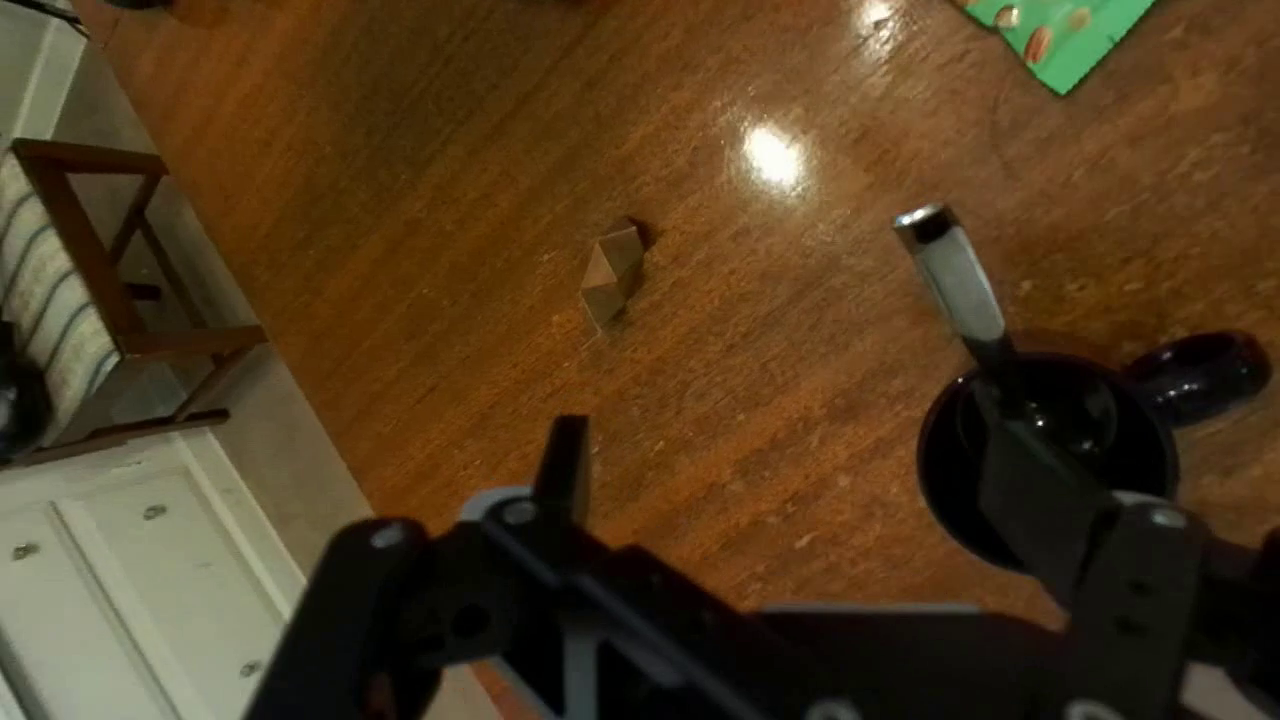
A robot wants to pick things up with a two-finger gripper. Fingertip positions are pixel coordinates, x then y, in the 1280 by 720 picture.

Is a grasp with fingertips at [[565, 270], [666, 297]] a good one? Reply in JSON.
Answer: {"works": true}

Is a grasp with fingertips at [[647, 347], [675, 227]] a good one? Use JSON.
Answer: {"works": false, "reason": "misses"}

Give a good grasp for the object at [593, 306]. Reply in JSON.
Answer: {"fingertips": [[587, 257], [647, 287]]}

